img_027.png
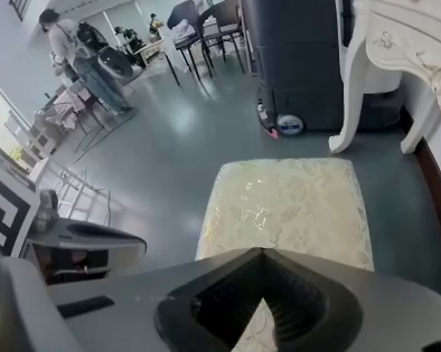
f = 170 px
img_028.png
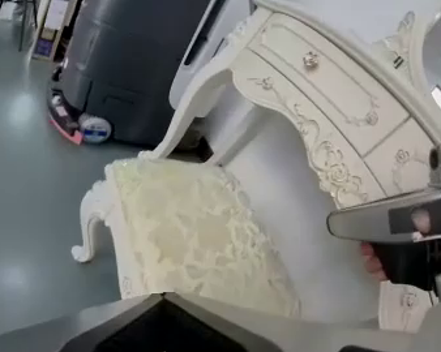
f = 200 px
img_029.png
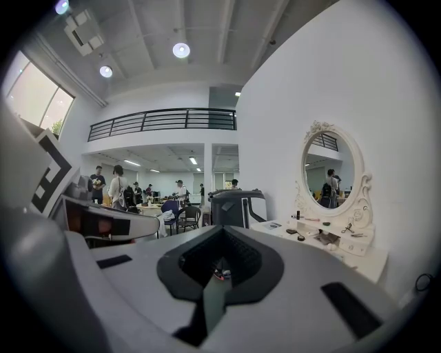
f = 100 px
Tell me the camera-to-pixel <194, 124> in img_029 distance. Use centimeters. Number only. 299
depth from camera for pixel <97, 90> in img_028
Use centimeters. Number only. 59
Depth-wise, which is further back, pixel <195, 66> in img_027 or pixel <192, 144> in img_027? pixel <195, 66> in img_027
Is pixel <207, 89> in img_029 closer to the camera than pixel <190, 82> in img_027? nope
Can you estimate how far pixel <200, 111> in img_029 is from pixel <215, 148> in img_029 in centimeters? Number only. 134
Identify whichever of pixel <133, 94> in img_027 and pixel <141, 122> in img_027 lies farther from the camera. pixel <133, 94> in img_027
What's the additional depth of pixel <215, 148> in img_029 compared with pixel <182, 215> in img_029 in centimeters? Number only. 101
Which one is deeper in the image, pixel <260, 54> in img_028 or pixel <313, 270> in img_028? pixel <313, 270> in img_028
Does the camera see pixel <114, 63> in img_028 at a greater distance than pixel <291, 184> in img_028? nope
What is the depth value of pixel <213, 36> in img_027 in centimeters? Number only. 150
